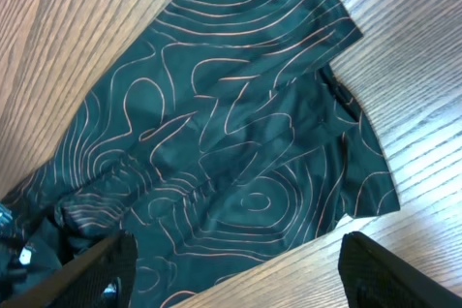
Should the end effector go left or right so it's aligned with the patterned fabric seen at 219,158?
A) left
B) right
A
Given the gripper's current pointing direction, how far ahead of the fingertips is the patterned fabric seen at 219,158?
A) 0.182 metres
B) 0.445 metres
C) 0.284 metres
D) 0.116 metres
A
